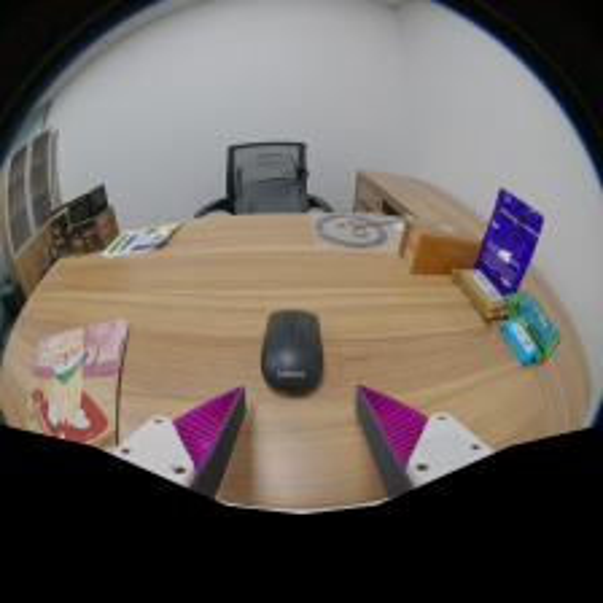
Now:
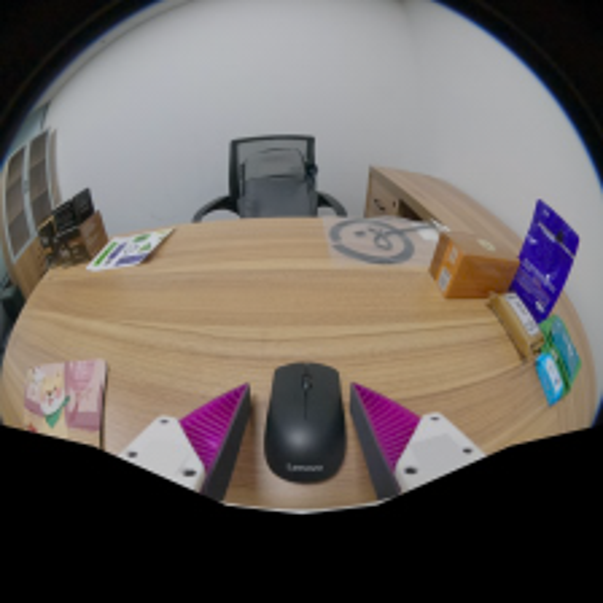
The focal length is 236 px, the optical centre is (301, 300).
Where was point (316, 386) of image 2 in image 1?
[300, 323]
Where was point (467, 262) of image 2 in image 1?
[426, 241]
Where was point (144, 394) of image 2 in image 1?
[162, 340]
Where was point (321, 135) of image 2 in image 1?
[312, 141]
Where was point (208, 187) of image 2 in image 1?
[205, 192]
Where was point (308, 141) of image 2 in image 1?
[300, 147]
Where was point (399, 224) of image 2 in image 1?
[376, 218]
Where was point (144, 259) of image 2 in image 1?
[156, 246]
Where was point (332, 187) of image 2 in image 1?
[322, 190]
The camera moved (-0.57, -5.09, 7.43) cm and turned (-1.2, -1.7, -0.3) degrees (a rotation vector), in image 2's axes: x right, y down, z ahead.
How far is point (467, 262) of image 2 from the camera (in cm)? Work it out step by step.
Match in image 1: (426, 241)
Lens distortion: too large to triangulate
Depth by eye ≈ 25.0 cm
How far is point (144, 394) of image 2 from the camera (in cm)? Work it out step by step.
Match in image 1: (162, 340)
Lens distortion: too large to triangulate
Depth by eye ≈ 18.0 cm
